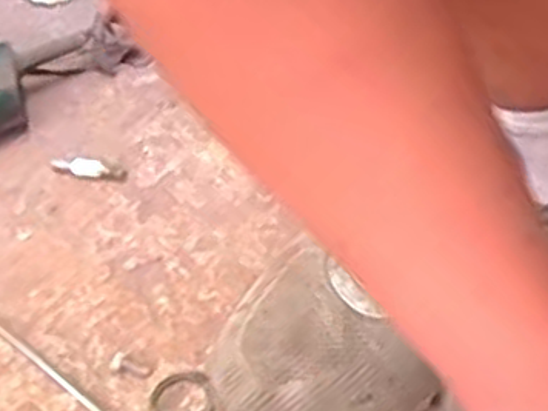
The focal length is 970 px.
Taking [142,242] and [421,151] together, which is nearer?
[421,151]

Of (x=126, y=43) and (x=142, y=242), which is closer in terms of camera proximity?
(x=142, y=242)

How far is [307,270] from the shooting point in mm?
529

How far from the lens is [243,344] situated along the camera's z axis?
0.51 metres

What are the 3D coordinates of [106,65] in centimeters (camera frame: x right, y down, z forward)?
(-11.9, -10.2, 74.3)

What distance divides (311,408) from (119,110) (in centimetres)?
30.5

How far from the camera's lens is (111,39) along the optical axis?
731 mm

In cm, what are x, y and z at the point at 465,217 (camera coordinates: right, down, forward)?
(5.5, 0.4, 27.8)

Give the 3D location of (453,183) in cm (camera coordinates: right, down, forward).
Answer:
(5.1, -0.6, 27.5)

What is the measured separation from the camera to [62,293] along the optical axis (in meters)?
0.62

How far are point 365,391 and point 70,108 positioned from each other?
33.5cm

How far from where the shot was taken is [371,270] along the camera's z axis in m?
0.28

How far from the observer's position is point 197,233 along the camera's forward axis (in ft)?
2.07

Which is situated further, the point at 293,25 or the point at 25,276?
the point at 25,276

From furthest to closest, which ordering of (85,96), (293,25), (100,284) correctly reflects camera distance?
1. (85,96)
2. (100,284)
3. (293,25)

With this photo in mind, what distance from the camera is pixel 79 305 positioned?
61.1 cm

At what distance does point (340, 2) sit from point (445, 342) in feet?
0.34

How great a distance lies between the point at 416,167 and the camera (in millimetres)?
270

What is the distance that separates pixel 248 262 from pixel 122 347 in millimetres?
89

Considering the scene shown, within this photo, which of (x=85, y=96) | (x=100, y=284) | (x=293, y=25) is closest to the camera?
(x=293, y=25)

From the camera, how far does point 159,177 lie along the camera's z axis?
0.67 meters

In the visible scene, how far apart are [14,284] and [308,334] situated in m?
0.22

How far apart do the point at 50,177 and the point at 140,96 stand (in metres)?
0.09
